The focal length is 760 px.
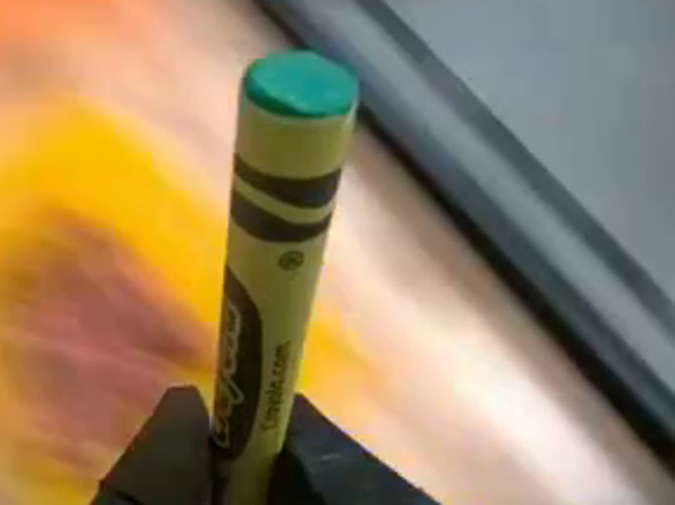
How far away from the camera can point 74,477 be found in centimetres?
25.5

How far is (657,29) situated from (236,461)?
8.077 feet

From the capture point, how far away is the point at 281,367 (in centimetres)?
7.6

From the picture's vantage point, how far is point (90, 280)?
302 mm

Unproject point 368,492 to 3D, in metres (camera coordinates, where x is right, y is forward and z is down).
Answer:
(0.003, 0.076, 0.024)

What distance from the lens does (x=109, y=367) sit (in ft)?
0.924

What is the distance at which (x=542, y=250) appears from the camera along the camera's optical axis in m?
0.388

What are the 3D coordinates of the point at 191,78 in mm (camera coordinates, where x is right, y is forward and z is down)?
(-78, 407, -93)

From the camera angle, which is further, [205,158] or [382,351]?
[205,158]

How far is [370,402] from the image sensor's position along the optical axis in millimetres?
324

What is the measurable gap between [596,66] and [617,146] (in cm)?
28.1

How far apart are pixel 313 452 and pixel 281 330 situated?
0.066ft

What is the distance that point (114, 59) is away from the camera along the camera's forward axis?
15.65 inches

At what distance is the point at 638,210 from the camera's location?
1.833 m

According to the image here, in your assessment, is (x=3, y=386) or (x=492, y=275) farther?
(x=492, y=275)

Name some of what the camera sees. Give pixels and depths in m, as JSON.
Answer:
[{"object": "yellow-wrapped crayon", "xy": [262, 313], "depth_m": 0.070}]

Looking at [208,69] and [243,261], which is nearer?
[243,261]

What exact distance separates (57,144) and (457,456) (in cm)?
22.5
